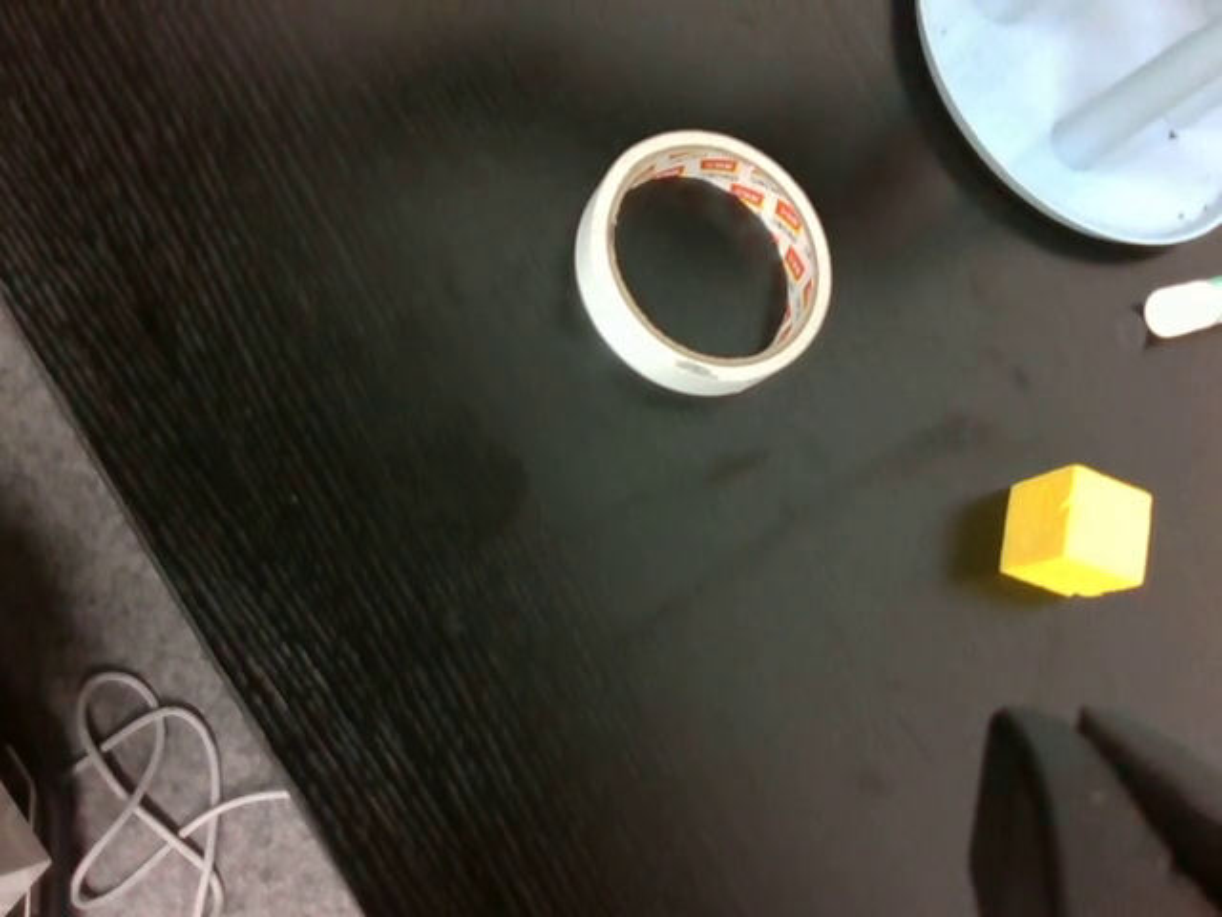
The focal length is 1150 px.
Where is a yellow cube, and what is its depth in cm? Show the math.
Position in the image: (1075, 530)
Endpoints: (1069, 597), (1084, 466)
Size in the image = √((1084 − 1069)² + (597 − 466)²) = 132 px
Physical size ≈ 5.2 cm
Depth = focal length × physical size / size in the image = 1150 × 5.2 / 132 = 45.3 cm
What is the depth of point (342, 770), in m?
0.338
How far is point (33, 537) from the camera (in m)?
1.059
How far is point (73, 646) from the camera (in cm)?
105.1
